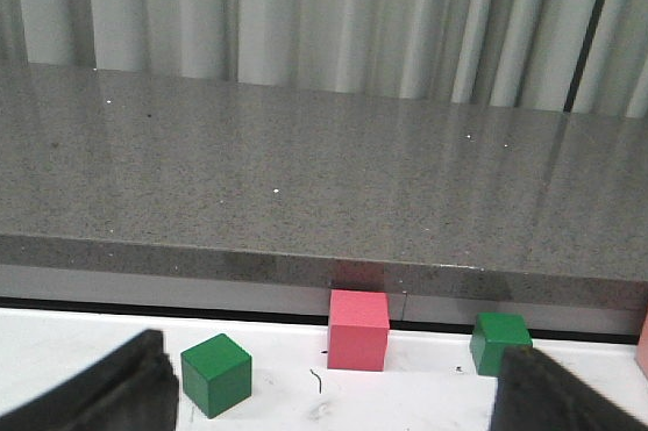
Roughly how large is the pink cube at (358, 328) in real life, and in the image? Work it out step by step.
Physical span ≈ 8.2 cm
Edge pixels: (356, 370), (361, 292)
Apparent span = √((361 - 356)² + (370 - 292)²) = 78 px
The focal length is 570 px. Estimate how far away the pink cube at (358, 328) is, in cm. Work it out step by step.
Depth = focal length · physical span / apparent span = 570 · 8.2 / 78 = 59.9 cm
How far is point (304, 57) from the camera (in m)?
1.149
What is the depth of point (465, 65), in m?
1.135
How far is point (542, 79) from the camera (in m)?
1.164
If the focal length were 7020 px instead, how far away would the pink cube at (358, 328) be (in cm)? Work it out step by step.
Depth = focal length · physical span / apparent span = 7020 · 8.2 / 78 = 738.0 cm
